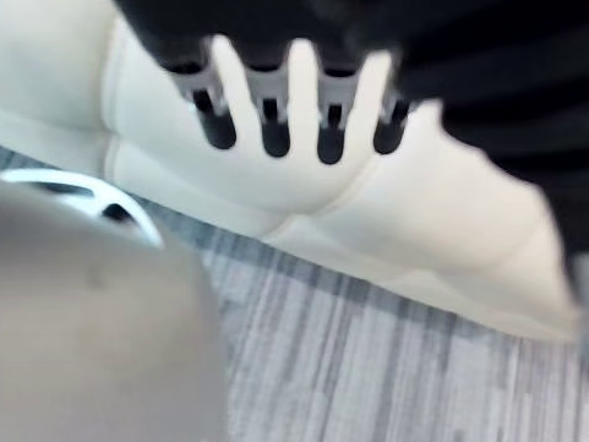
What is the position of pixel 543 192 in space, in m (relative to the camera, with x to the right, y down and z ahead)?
(0.061, -0.007, 0.086)

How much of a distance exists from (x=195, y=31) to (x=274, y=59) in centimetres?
5.0

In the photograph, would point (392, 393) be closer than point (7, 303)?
No

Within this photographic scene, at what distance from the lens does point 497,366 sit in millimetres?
783

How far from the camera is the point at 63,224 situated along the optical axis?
15.6 centimetres

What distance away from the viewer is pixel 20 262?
137 millimetres

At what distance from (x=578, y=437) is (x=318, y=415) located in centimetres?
70.4

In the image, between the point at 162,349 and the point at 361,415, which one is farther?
the point at 361,415

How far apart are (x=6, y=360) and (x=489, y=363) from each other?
2.862 ft

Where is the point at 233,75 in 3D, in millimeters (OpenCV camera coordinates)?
(-41, -99, 260)

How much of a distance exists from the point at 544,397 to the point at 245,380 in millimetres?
718

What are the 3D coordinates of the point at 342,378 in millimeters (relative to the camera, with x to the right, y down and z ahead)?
(85, 282, 649)

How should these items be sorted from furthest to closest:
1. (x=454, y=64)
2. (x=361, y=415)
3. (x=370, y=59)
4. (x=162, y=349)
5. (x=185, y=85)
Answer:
(x=361, y=415), (x=370, y=59), (x=162, y=349), (x=185, y=85), (x=454, y=64)

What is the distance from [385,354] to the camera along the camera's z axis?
691 mm

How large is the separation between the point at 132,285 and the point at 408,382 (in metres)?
0.667

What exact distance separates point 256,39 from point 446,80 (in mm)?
34

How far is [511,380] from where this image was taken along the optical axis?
0.789m

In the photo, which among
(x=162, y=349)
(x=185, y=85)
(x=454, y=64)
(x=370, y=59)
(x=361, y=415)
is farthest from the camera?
(x=361, y=415)

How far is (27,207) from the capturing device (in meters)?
0.148

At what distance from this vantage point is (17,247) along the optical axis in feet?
0.454

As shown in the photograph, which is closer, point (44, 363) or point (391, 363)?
point (44, 363)

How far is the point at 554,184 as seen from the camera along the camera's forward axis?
0.078m

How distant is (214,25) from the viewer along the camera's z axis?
0.067 m
